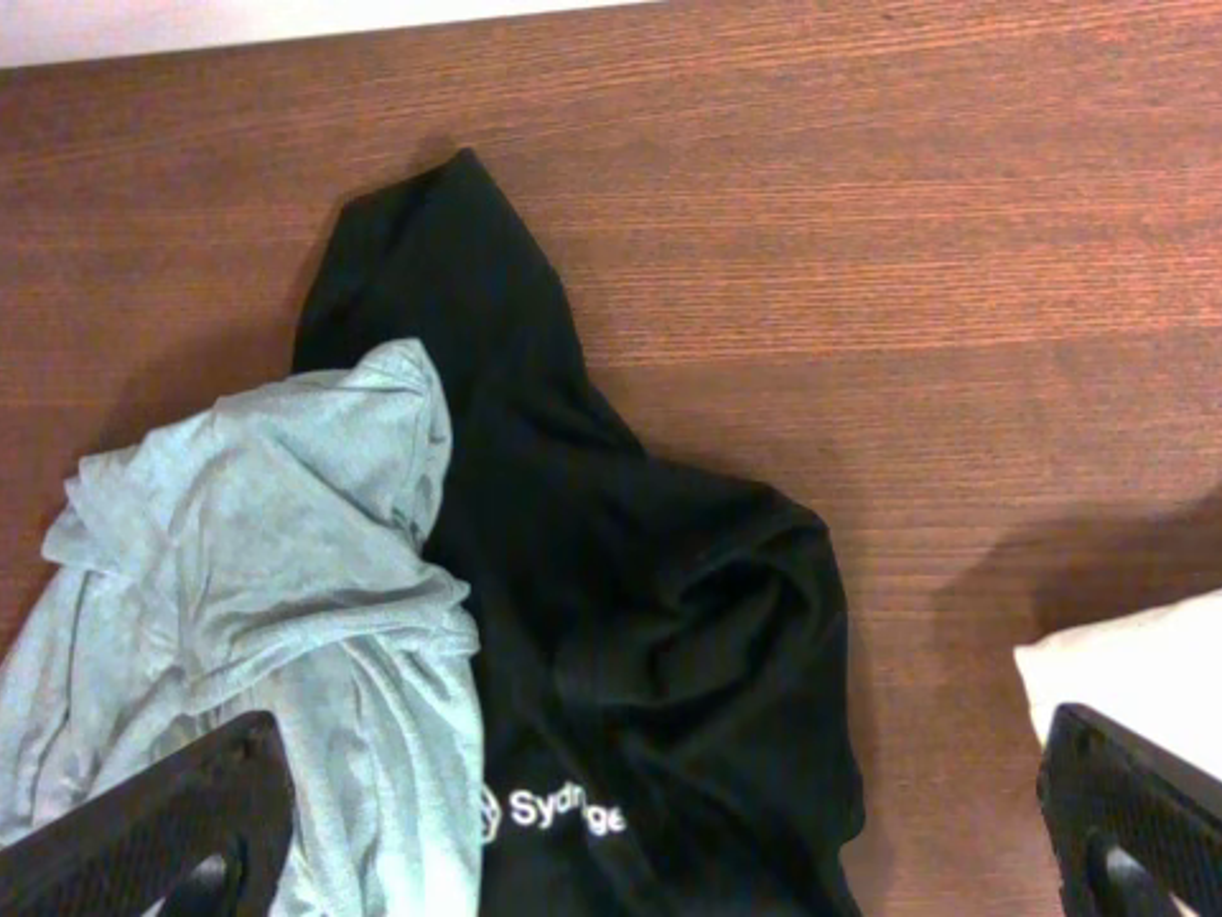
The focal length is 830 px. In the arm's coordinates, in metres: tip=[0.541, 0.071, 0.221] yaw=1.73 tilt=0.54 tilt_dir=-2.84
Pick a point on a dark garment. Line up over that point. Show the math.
Dark garment: at (673, 801)
Spot straight below the gripper: (714, 602)
Offset right in the picture: about -0.015 m
Offset up in the picture: about -0.072 m
Picture right, in the arm's axes = (cos(yaw), sin(yaw)) = (cos(1.73), sin(1.73)) = (-0.159, 0.987)
Picture up, in the arm's axes = (-sin(yaw), cos(yaw)) = (-0.987, -0.159)
Move = offset right * picture right + offset up * picture up = -0.015 * (-0.159, 0.987) + (-0.072) * (-0.987, -0.159) = (0.073, -0.003) m
Target = tip + move = (0.541, 0.071) + (0.073, -0.003) = (0.614, 0.068) m
Length of the move = sqrt(0.073^2 + (-0.003)^2) = 0.073 m
Already lined up (within 0.02 m)? 0.073 >= 0.02, so no
